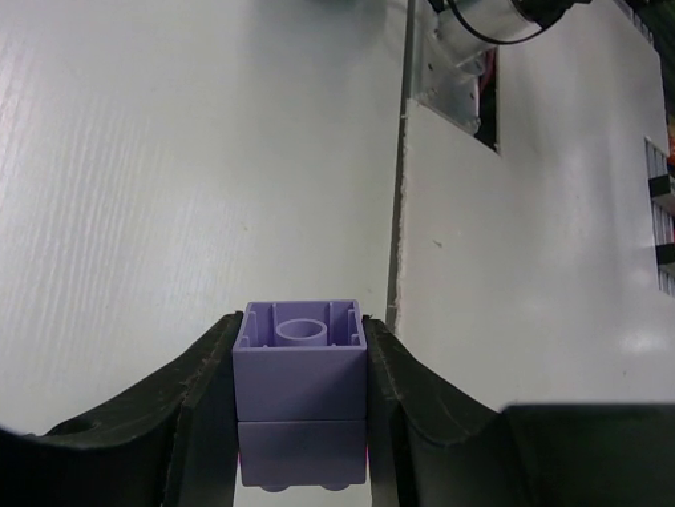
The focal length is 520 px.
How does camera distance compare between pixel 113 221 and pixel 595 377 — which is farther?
pixel 595 377

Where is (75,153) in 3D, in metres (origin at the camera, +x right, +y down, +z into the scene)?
(-0.137, -0.052, 0.268)

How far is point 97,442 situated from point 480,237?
1.459 ft

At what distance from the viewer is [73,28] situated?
11.07 inches

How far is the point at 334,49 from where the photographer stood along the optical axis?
0.410 metres

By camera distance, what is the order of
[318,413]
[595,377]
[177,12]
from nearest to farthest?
[318,413]
[177,12]
[595,377]

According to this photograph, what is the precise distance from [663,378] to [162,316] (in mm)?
671

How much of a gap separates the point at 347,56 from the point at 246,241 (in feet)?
0.614

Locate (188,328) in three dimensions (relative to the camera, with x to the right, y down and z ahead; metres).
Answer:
(-0.084, 0.042, 0.288)

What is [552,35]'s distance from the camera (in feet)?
2.177

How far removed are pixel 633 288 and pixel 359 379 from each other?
668 mm

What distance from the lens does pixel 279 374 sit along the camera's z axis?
12.1 cm

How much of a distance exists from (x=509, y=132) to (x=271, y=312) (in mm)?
466

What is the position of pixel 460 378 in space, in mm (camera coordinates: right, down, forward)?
(99, 101, 419)

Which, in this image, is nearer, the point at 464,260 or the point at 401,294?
the point at 401,294

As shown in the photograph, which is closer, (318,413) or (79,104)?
(318,413)

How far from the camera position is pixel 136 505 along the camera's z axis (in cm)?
6.0

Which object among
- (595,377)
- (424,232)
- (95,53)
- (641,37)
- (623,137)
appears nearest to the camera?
(95,53)

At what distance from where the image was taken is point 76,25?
0.927 ft

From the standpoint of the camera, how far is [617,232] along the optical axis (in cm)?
67.4

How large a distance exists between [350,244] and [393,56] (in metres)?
0.185

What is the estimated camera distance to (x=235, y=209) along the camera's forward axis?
32.3 cm

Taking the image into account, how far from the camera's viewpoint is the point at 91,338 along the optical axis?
0.255 meters
